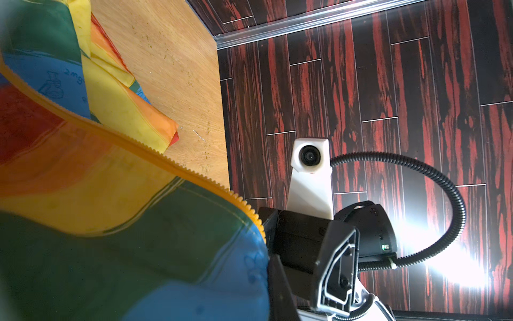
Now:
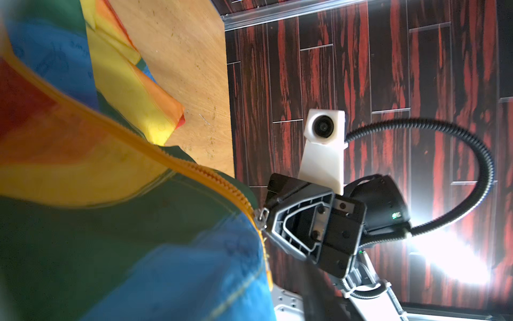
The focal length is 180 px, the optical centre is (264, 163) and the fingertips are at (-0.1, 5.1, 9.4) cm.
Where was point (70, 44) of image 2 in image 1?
[65, 72]
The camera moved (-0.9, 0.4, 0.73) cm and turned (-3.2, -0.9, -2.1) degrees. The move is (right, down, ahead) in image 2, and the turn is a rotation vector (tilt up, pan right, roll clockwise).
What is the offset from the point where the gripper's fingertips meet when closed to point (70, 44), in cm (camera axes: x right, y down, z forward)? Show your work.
In image 1: (65, 72)
Lens distortion: small
Corrected for the turn = (65, 72) rotated by (3.2, 0.9, 2.1) degrees = (69, 53)
Parallax in y = 53 − 44 = 9 px, too small to triangulate
Depth by eye ≈ 18.0 cm
Right of the camera ≈ -19.5 cm
Down from the camera ≈ -11.2 cm
From the fingertips = (right, down, depth) − fingertips = (-19.5, -11.2, 18.0) − (-0.1, 5.1, 9.4) = (-19.4, -16.3, 8.6) cm
Would the fingertips close on that exact spot? no
